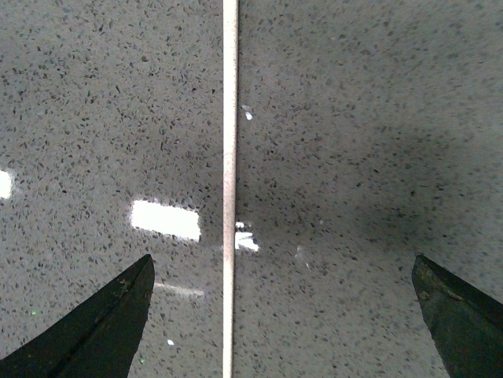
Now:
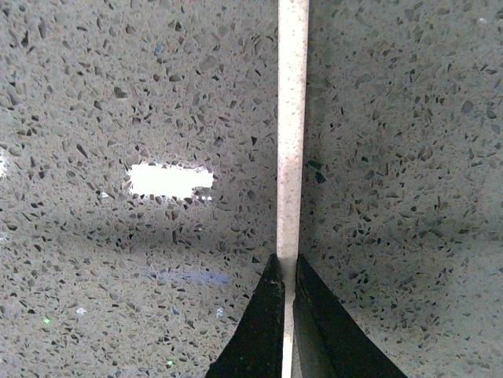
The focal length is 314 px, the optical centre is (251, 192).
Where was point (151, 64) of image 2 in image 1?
[162, 44]
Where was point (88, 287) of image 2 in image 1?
[103, 175]
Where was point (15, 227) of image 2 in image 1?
[69, 131]
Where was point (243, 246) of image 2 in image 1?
[201, 154]
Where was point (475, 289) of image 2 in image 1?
[344, 198]
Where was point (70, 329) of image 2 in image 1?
[85, 206]
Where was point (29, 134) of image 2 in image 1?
[91, 76]
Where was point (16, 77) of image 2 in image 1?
[91, 45]
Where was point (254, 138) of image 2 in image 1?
[212, 88]
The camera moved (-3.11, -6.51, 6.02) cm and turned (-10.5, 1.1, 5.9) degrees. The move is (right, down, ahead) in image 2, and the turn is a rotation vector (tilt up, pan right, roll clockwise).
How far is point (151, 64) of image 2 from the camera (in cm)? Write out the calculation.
Match in image 1: (162, 44)
Lens distortion: small
Corrected for the turn = (162, 44) rotated by (10.5, -1.1, -5.9) degrees = (125, -23)
Parallax in y = -23 − 64 = -87 px
Pixels from centre = -23 − 192 = -215 px
Depth = (focal length × move down − pixels from centre × move ahead) ÷ parallax = (314 × (-6.51) − (-215) × 6.02) ÷ (-87) = (-2044.14 − (-1294.3)) ÷ (-87) = -749.84 ÷ (-87) = 8.6 cm
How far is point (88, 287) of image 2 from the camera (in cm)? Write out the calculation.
Match in image 1: (103, 175)
Lens distortion: small
Corrected for the turn = (103, 175) rotated by (10.5, -1.1, -5.9) degrees = (88, 132)
Parallax in y = 132 − 287 = -155 px
Pixels from centre = 132 − 192 = -60 px
Depth = (focal length × move down − pixels from centre × move ahead) ÷ parallax = (314 × (-6.51) − (-60) × 6.02) ÷ (-155) = (-2044.14 − (-361.2)) ÷ (-155) = -1682.94 ÷ (-155) = 10.9 cm
